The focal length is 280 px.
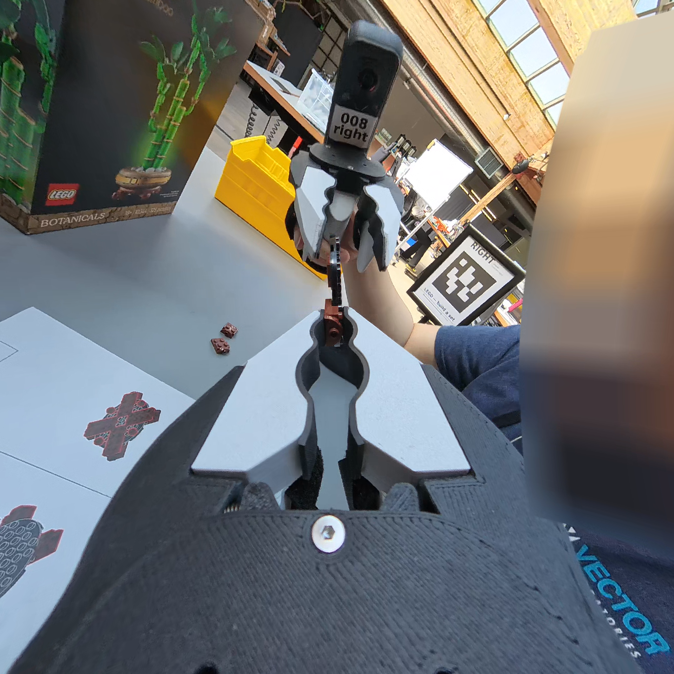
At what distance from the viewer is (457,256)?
960 mm

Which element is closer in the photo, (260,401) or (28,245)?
(260,401)

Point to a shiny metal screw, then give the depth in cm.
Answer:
(328, 539), 5.3 cm

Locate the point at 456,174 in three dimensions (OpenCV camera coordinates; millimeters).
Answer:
(1463, -1993, 3472)

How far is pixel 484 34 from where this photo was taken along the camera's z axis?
16.330ft

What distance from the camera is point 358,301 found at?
436mm

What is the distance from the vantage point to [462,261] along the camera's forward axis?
95.2 cm

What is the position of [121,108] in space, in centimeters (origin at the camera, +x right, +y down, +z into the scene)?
(-18.5, -19.6, 24.3)

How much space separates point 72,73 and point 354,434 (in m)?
0.309

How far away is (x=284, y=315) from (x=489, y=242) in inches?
30.14

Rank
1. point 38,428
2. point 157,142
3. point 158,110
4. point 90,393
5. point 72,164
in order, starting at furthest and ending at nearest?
point 157,142, point 158,110, point 72,164, point 90,393, point 38,428

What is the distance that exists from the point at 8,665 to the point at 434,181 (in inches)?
173.49

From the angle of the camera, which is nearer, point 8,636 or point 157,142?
point 8,636

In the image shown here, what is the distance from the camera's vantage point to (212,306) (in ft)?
1.194

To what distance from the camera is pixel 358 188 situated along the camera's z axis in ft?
0.837

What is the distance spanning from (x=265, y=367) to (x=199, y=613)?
0.201 ft

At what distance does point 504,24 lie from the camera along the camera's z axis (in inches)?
189.66

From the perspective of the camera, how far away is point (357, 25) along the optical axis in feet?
0.666
